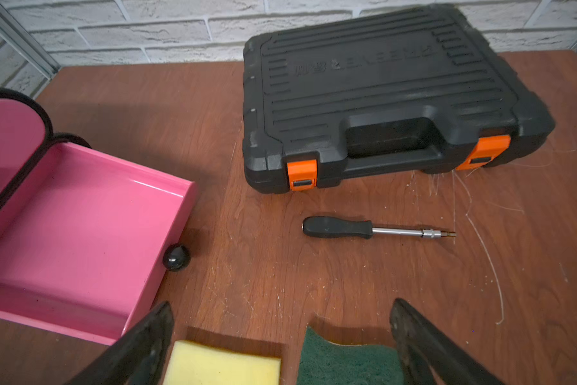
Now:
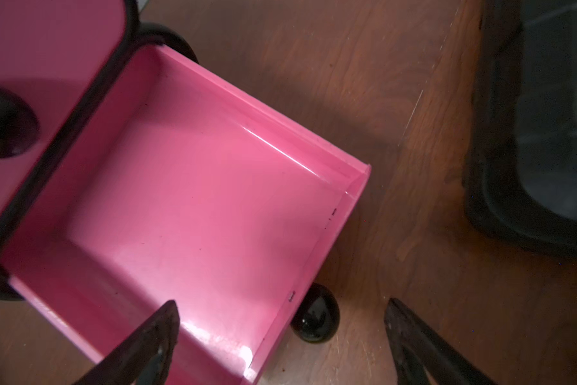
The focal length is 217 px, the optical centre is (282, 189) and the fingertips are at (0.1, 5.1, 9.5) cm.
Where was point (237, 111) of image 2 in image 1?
[122, 170]
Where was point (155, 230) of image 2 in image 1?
[67, 251]
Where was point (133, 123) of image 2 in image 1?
[42, 190]
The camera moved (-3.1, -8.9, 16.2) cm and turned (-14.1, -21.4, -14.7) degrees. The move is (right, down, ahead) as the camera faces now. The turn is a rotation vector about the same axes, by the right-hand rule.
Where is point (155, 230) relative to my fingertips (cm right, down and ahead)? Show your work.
Match in image 1: (67, 251)
Lens distortion: small
Without the rotation = (67, 251) rotated by (14.1, 21.4, 14.7) degrees = (189, 154)
Parallax in y = 154 − 230 = -76 px
Pixels from centre = 154 − 189 = -35 px
Depth = (focal length × move down − pixels from centre × move ahead) ÷ parallax = (217 × (-8.9) − (-35) × 16.2) ÷ (-76) = (-1931.3 − (-567)) ÷ (-76) = -1364.3 ÷ (-76) = 18.0 cm
Right of the camera ≈ -10.6 cm
Down from the camera ≈ 3.2 cm
Offset = (right, down, depth) − fingertips = (-10.6, 3.2, 18.0) − (0.1, 5.1, 9.5) = (-10.7, -1.9, 8.5) cm
Between the fingers? no
